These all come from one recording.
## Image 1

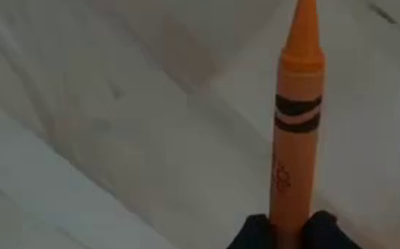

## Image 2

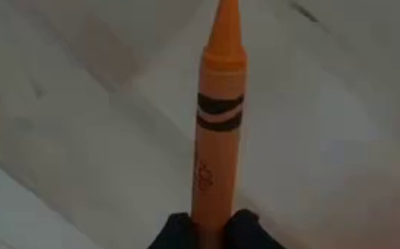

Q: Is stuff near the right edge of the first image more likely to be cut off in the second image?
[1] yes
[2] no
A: 2
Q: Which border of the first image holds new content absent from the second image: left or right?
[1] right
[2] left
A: 2
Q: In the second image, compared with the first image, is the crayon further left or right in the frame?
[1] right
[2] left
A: 2
